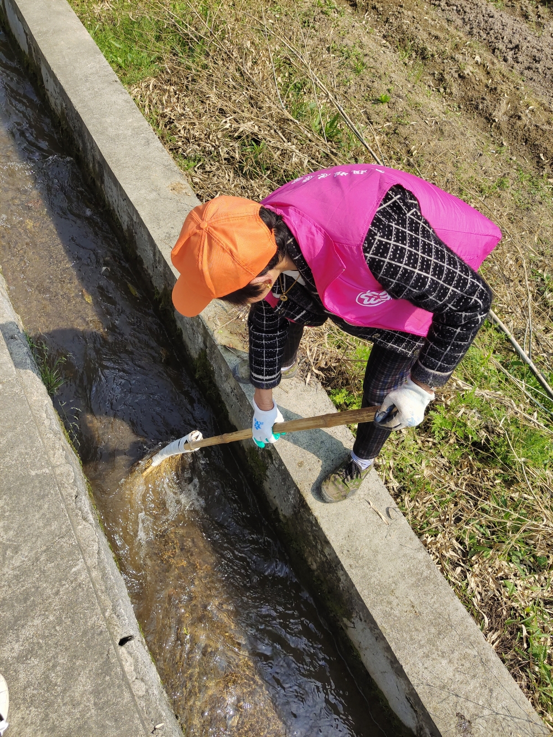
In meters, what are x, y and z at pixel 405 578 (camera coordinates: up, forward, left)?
(-0.88, 2.11, -0.54)

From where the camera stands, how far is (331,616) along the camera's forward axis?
94.0 inches

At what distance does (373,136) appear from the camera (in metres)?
4.05

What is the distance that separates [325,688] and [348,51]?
16.4 feet

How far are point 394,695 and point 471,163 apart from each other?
382 cm

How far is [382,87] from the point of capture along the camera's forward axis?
4.52m

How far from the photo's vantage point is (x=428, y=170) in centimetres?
398

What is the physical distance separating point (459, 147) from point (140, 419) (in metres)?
3.40

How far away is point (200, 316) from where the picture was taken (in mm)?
2729

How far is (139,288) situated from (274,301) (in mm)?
1804

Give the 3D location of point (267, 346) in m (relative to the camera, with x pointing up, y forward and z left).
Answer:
(0.09, 2.04, 0.04)

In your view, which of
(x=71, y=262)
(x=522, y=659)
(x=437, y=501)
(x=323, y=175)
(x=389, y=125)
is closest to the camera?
(x=323, y=175)

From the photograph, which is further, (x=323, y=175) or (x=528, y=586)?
(x=528, y=586)

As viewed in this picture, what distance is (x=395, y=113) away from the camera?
4324mm

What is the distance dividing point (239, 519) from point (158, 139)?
2.62m

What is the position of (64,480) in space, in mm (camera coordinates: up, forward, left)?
(-470, 2121, 885)

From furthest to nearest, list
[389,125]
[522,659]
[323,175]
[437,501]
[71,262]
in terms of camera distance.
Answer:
1. [389,125]
2. [71,262]
3. [437,501]
4. [522,659]
5. [323,175]

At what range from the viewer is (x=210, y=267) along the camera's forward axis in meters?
1.43

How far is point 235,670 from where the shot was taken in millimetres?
2242

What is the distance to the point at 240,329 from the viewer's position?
108 inches

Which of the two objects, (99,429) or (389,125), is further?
(389,125)

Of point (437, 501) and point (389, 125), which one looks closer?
point (437, 501)

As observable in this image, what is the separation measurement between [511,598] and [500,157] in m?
3.51
